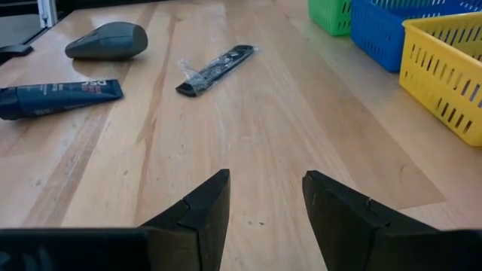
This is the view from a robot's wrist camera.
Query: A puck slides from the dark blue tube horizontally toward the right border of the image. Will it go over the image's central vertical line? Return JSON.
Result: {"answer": "yes"}
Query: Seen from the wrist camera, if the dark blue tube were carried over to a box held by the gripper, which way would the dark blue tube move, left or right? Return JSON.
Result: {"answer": "right"}
